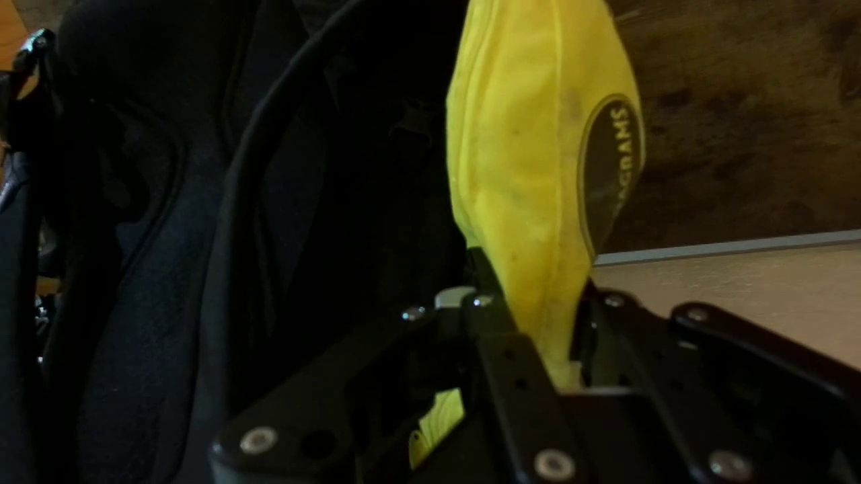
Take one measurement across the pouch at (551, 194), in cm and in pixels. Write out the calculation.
Actual size ≈ 4.8 cm
Opposite edges: (451, 194), (629, 194)
Size in the image = 629 − 451 = 178 px
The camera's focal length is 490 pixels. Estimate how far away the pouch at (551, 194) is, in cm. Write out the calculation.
Distance from the camera = focal length × actual size / size in the image = 490 × 4.8 / 178 = 13.2 cm
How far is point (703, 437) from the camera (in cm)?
7.4
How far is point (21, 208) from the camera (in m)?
0.32
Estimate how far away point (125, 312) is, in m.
0.30
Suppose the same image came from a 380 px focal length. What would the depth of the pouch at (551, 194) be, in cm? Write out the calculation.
Distance from the camera = focal length × actual size / size in the image = 380 × 4.8 / 178 = 10.2 cm
